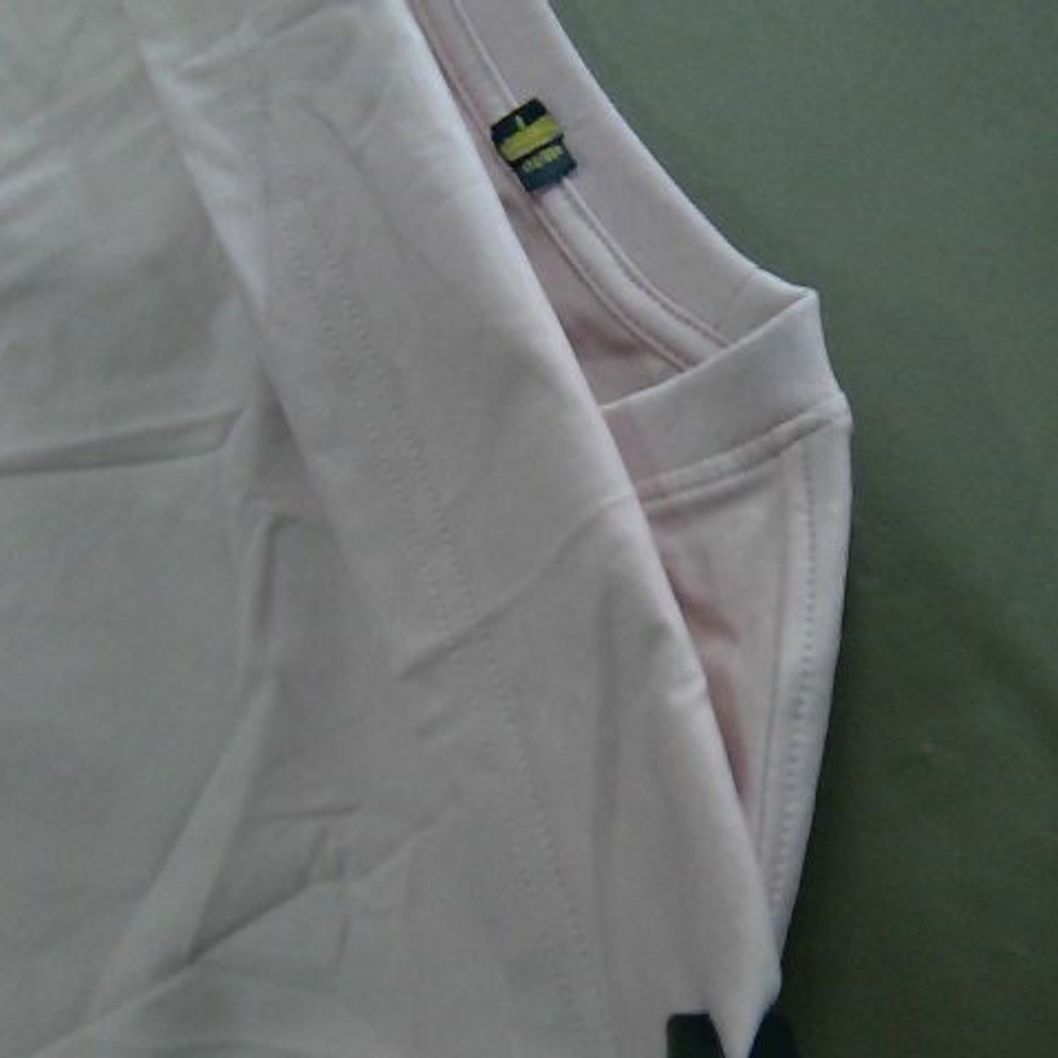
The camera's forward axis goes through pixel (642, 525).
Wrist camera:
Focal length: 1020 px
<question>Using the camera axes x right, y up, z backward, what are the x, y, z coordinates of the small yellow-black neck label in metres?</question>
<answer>(-0.022, 0.077, -0.203)</answer>
